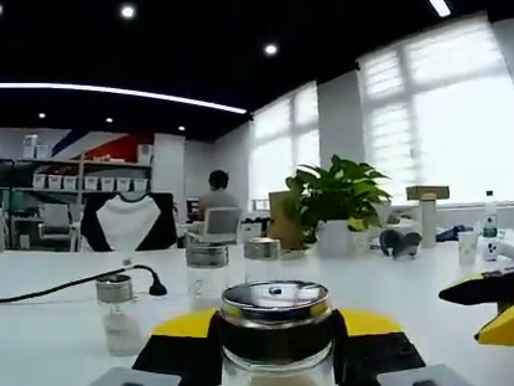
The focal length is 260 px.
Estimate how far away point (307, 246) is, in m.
1.108
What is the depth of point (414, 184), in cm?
218.1
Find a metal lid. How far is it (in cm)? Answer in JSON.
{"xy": [266, 304], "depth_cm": 8.9}
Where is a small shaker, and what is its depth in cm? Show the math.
Pixel: (261, 251)
Opposite edges: (244, 260), (279, 260)
Span in the image = 279 - 244 = 35 px
Actual span ~ 4.9 cm
Distance from the camera = focal length * actual span / span in the image = 260 * 4.9 / 35 = 36.4 cm
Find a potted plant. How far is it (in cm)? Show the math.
Pixel: (338, 197)
Opposite edges: (304, 230), (368, 165)
Span in the image = sqrt((368 - 304)**2 + (230 - 165)**2) = 91 px
Actual span ~ 33.1 cm
Distance from the camera = focal length * actual span / span in the image = 260 * 33.1 / 91 = 94.6 cm
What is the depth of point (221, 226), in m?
2.578
